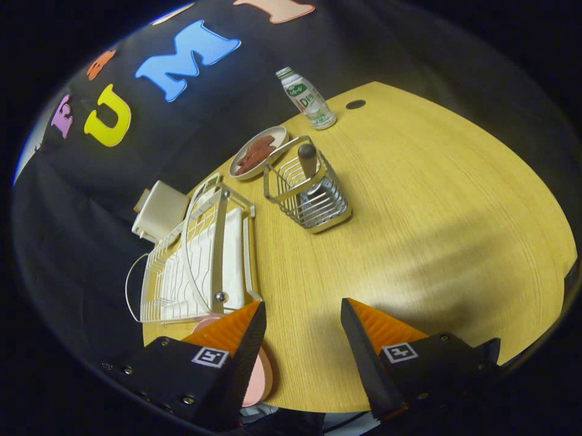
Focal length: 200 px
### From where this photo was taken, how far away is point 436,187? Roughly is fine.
0.18 m

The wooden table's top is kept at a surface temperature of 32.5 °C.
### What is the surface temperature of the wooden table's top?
32.5 °C

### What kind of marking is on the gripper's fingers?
black and white square markers

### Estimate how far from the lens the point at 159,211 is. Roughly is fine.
0.55 m

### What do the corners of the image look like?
dark, nearly black

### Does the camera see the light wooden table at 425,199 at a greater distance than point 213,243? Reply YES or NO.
NO

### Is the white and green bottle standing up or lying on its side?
The bottle is standing upright on the table.

